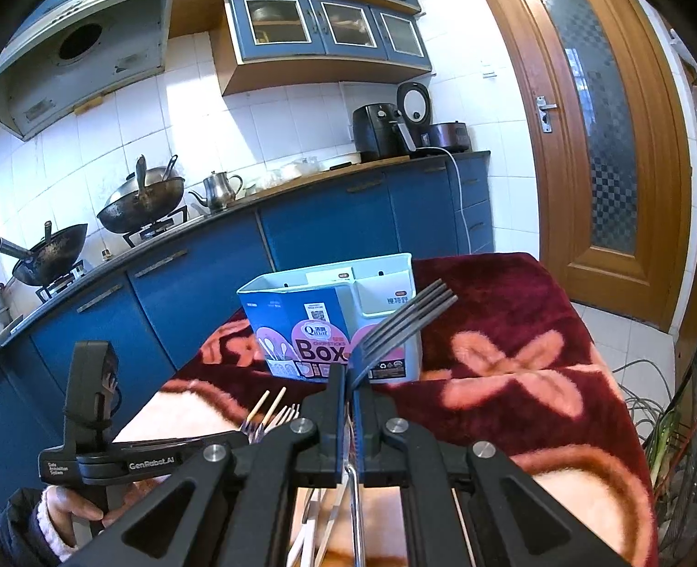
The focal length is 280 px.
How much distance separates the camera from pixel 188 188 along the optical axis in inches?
39.30

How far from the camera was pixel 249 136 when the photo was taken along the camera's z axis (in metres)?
1.097

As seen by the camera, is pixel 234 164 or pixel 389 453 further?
pixel 234 164

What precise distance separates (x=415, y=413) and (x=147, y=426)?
339 millimetres

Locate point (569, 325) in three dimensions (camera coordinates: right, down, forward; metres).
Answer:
(0.271, 0.047, 0.265)

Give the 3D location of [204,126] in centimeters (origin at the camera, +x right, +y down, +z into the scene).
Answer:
(-61.8, -69.1, 96.9)

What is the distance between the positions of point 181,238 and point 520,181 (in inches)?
58.81

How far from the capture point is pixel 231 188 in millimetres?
1033

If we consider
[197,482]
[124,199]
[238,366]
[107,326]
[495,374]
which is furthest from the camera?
[124,199]

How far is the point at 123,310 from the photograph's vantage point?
54.2 cm

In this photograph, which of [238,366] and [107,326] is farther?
[107,326]

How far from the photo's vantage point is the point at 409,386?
26.3cm

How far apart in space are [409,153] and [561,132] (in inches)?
30.09

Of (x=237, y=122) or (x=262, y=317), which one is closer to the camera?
(x=262, y=317)

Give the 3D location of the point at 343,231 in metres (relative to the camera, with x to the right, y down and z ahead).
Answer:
(-0.015, -0.164, 0.884)

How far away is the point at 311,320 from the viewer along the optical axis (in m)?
0.267

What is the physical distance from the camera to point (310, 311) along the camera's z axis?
0.861ft

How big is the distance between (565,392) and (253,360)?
403 millimetres

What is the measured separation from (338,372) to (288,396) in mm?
204

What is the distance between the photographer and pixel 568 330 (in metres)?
0.259

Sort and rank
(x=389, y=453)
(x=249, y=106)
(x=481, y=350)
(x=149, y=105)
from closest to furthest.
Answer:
1. (x=389, y=453)
2. (x=481, y=350)
3. (x=149, y=105)
4. (x=249, y=106)

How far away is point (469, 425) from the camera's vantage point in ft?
0.657

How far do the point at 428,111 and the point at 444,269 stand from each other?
1.363 m
